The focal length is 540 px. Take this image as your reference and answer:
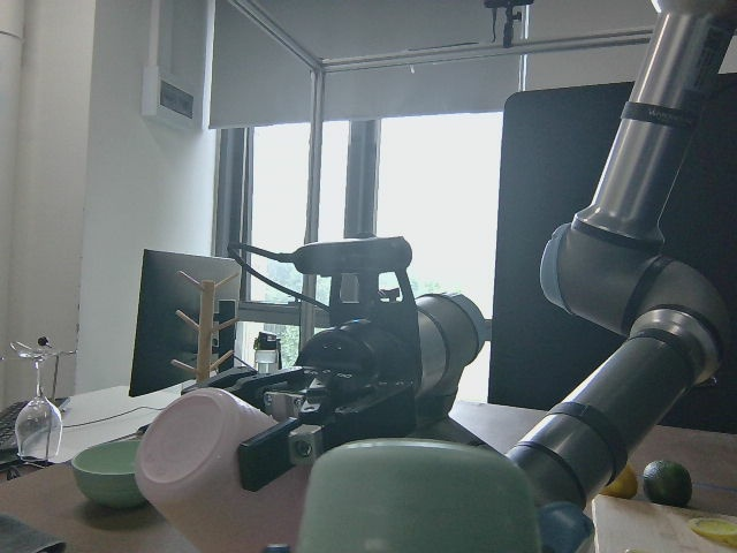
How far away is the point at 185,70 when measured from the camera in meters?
2.97

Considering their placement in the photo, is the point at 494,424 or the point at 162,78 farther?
the point at 162,78

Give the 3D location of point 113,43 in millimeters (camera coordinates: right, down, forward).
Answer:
(-1191, -1102, 2488)

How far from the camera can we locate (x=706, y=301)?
0.55m

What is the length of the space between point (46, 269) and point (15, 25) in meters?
1.11

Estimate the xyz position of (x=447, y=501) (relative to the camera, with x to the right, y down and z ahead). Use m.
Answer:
(0.017, 0.048, 0.117)

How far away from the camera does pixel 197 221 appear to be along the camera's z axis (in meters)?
3.16

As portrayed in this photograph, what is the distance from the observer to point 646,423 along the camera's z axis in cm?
46.7

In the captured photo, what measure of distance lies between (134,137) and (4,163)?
0.57 metres

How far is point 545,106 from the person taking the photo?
7.894 ft

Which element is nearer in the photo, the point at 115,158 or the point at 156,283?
the point at 156,283

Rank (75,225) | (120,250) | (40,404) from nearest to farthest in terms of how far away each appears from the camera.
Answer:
(40,404)
(75,225)
(120,250)

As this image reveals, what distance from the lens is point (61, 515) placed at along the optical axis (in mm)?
661

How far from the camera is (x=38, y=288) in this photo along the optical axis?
7.947ft

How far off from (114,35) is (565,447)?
2775mm

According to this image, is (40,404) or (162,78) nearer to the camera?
(40,404)

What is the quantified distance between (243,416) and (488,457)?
0.489 ft

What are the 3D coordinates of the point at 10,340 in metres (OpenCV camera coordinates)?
(-1.648, 0.280, 2.456)

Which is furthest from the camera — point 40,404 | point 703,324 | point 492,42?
point 492,42

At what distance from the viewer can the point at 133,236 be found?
266.7 centimetres

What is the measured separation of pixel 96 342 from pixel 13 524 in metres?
2.06

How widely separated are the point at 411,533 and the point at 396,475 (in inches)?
0.48

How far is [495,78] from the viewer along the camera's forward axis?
2619 mm
